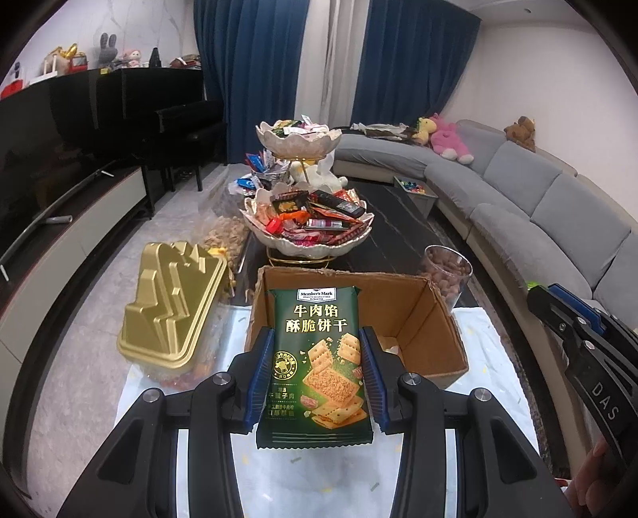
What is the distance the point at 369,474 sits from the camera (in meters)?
0.24

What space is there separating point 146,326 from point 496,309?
141.6cm

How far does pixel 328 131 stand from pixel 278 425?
54.2cm

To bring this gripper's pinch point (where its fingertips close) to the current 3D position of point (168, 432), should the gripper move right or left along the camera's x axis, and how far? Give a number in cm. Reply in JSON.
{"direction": "left", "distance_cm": 4.8}

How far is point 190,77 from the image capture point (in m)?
1.56

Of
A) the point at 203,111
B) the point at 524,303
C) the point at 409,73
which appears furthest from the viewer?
the point at 409,73

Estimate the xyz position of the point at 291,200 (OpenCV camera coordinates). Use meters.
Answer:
(-0.057, -0.165, 0.556)

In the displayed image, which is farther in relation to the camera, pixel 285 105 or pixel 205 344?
pixel 285 105

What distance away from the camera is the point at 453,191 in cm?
129.0

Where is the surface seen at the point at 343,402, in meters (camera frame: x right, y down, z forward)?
(0.012, 0.058, 0.096)

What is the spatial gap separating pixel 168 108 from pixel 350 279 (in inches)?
64.06

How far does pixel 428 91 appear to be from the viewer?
186.4cm

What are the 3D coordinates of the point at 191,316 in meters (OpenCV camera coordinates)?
(-0.157, 0.058, 0.277)

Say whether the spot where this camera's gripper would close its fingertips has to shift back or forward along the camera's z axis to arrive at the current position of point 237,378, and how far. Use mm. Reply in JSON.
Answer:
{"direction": "back", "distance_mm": 52}

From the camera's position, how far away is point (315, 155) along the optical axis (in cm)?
47.7

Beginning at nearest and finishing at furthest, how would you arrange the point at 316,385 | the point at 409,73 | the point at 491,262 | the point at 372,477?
the point at 316,385
the point at 372,477
the point at 491,262
the point at 409,73

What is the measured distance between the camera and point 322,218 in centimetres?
47.0

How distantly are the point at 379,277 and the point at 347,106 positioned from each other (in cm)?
244.4

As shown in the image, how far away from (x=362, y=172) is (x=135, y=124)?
1.66 metres

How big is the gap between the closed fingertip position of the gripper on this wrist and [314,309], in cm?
1.7

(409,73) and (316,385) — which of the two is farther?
(409,73)

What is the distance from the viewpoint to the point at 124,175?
1043 millimetres

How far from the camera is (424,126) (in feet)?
6.49

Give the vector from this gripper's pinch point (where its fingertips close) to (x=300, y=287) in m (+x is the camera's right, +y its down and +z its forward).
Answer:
(-0.020, -0.013, 0.187)

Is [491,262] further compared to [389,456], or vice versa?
[491,262]

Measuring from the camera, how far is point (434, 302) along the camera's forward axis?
300mm

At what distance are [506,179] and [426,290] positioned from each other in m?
1.82
